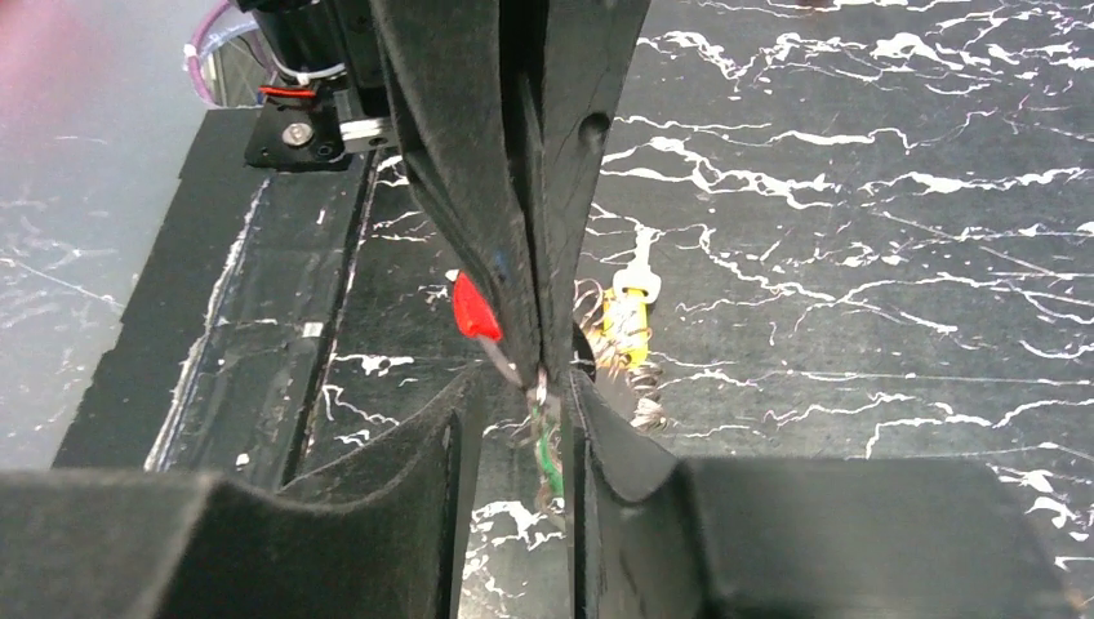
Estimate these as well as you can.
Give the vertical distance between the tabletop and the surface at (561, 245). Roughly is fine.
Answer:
Its height is 0.15 metres.
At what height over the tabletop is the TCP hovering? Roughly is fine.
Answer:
The tips are 0.13 metres up.
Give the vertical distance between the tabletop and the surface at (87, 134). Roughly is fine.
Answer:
Its height is 0.00 metres.
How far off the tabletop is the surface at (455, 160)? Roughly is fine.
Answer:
Its height is 0.17 metres.
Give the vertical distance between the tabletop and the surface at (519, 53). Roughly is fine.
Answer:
It's 0.19 metres up.
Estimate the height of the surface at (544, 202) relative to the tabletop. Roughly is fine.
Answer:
It's 0.16 metres up.
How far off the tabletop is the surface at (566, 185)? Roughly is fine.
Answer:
Its height is 0.16 metres.
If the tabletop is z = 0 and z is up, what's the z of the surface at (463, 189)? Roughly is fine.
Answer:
Its height is 0.17 metres.
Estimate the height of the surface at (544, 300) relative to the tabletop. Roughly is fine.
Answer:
Its height is 0.13 metres.
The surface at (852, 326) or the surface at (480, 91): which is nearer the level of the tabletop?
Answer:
The surface at (852, 326) is lower.
